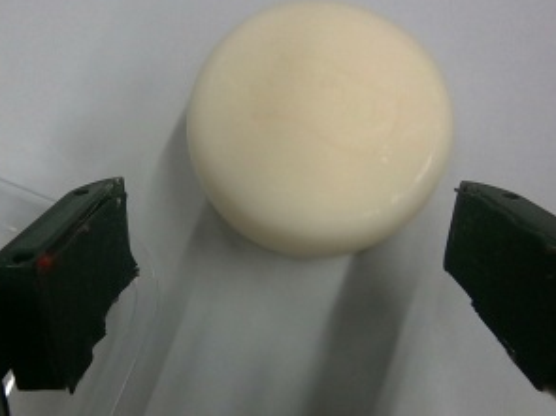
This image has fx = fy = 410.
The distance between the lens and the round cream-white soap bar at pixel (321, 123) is 9.4 centimeters.
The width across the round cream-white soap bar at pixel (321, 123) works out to 6.2 centimeters.
